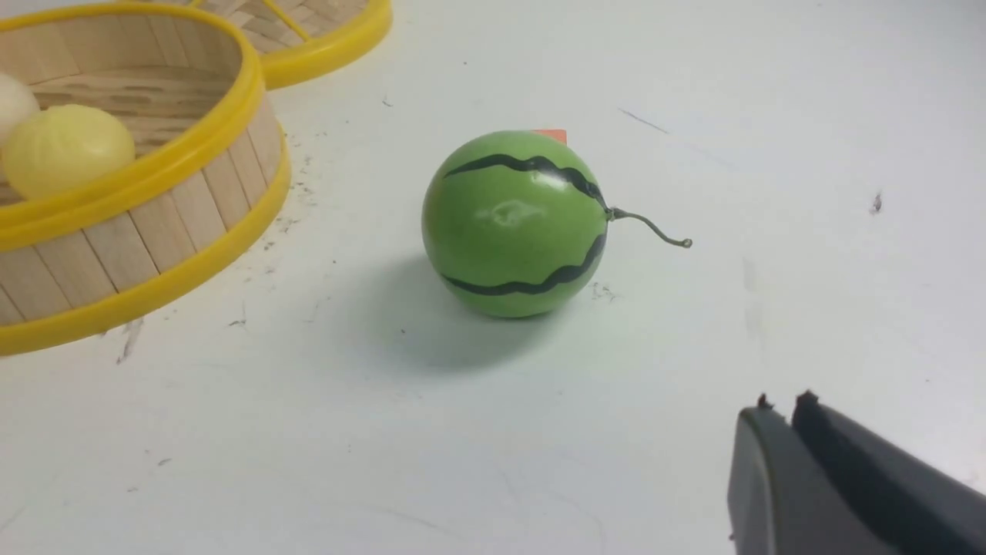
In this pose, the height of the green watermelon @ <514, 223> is 7.5 cm.
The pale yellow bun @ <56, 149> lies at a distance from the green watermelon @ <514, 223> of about 22.2 cm.
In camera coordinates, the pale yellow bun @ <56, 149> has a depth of 32.0 cm.
